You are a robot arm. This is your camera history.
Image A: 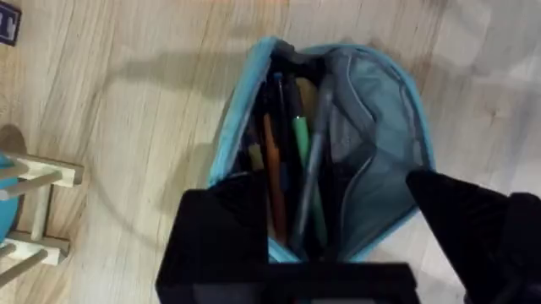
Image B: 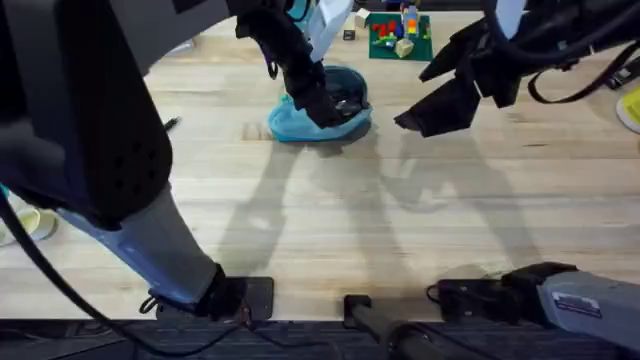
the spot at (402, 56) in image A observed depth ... 27.6 cm.
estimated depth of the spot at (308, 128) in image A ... 24.4 cm.
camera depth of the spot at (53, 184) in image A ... 26.4 cm.
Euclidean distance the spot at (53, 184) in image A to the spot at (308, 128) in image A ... 22.1 cm.
